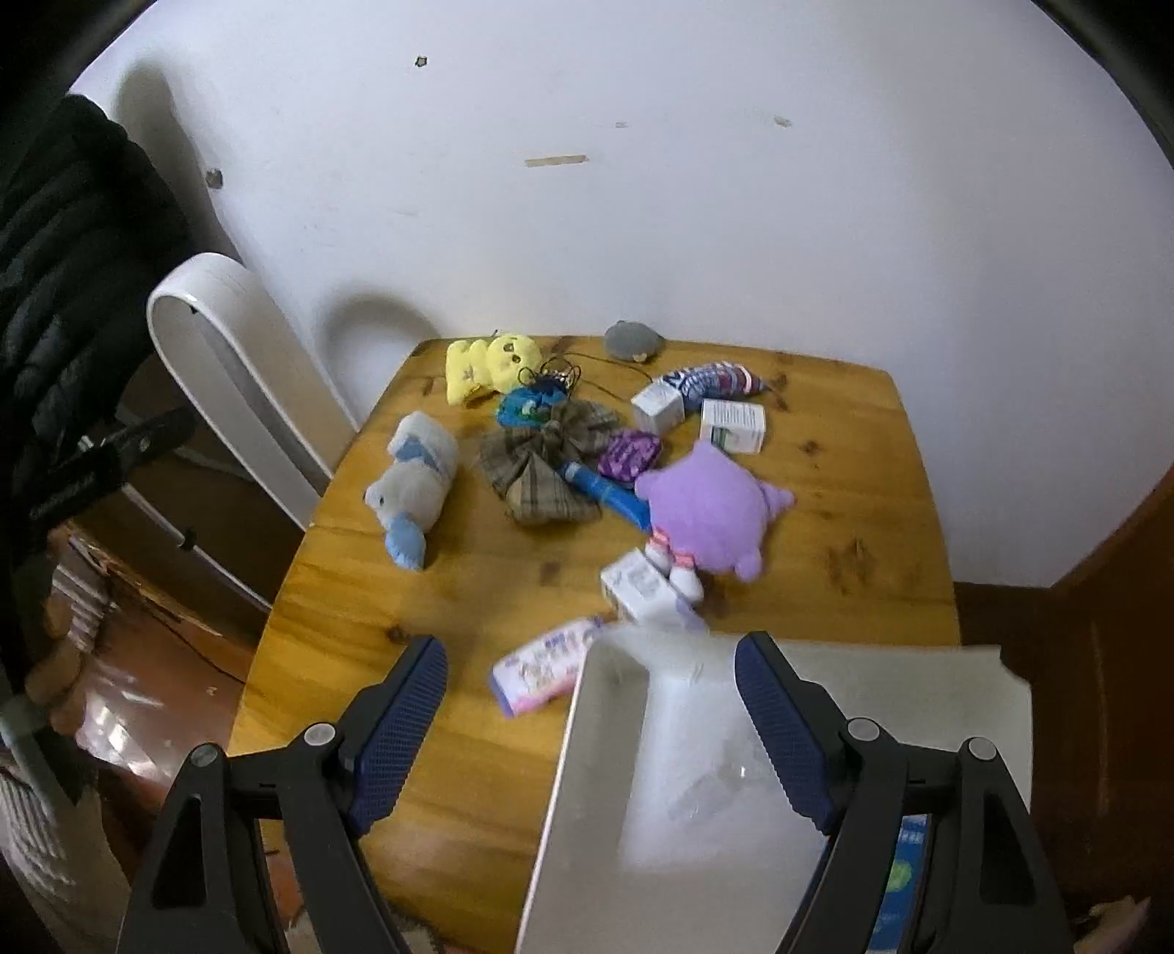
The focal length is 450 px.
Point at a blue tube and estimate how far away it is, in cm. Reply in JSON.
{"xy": [577, 475], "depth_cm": 43.2}
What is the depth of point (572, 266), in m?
0.531
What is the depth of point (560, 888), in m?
0.200
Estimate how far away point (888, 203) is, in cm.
33.7
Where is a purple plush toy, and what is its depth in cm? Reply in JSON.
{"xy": [711, 508], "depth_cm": 32.9}
